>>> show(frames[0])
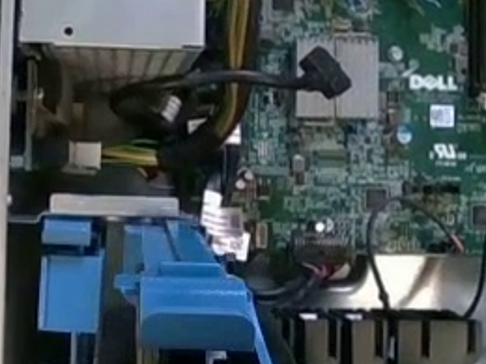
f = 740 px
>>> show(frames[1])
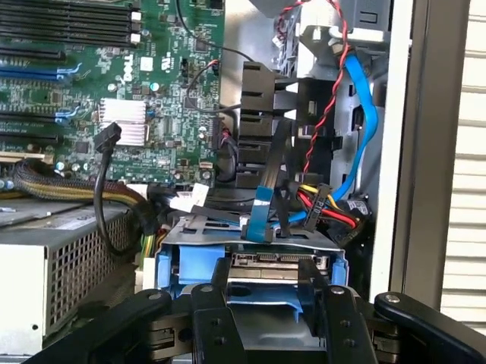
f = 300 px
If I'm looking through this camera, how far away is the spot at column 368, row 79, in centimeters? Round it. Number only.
19
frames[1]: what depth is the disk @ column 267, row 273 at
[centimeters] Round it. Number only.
18
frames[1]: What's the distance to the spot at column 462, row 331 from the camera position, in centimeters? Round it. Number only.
8
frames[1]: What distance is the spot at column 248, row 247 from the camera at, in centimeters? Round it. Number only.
19
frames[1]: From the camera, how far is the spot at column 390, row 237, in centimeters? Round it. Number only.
17
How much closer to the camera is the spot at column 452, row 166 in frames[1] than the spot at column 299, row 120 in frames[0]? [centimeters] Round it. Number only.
24
